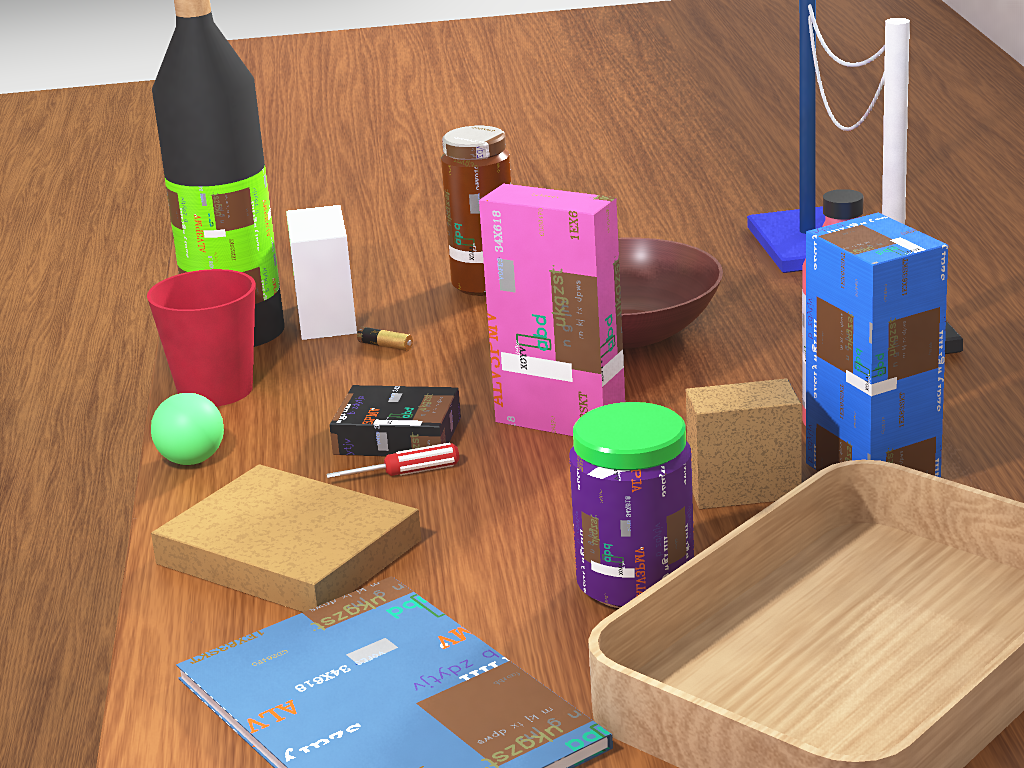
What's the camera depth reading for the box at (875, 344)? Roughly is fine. 1.4 meters
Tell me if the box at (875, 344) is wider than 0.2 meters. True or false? false
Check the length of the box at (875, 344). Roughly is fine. 0.2 meters
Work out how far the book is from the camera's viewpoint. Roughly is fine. 1.2 meters
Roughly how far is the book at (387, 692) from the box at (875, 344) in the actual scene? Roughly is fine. 0.4 meters
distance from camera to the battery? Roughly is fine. 1.7 meters
